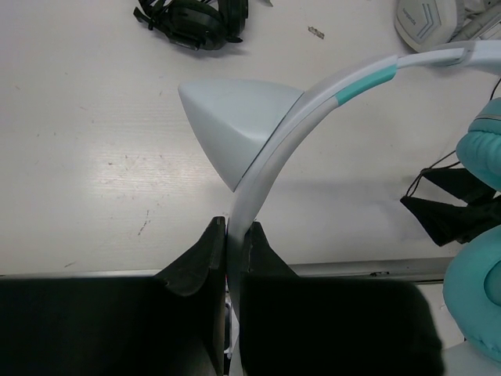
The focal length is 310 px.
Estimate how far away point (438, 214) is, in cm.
40.1
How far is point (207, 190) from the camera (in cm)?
48.2
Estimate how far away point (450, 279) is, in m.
0.167
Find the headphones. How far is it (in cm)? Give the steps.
Position in the image: (196, 27)
Opposite edges: (148, 25), (244, 25)
Size in pixels = 244 - 148 = 96 px
Physical size ~ 14.1 cm
Distance = focal length * physical size / size in pixels = 310 * 14.1 / 96 = 45.5 cm
